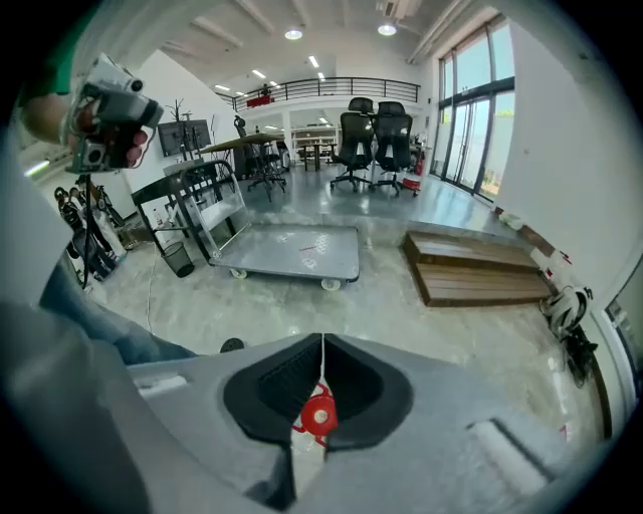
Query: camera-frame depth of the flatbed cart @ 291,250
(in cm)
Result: ~106.2 centimetres
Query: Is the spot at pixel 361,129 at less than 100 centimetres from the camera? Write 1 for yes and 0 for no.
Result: 0
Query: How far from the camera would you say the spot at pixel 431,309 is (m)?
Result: ~0.827 metres
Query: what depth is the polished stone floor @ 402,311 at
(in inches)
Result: ~33.1 inches
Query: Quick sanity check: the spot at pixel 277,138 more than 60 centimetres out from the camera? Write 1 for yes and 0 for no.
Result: 1
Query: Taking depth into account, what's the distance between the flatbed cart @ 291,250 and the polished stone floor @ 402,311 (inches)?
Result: ~32.8 inches
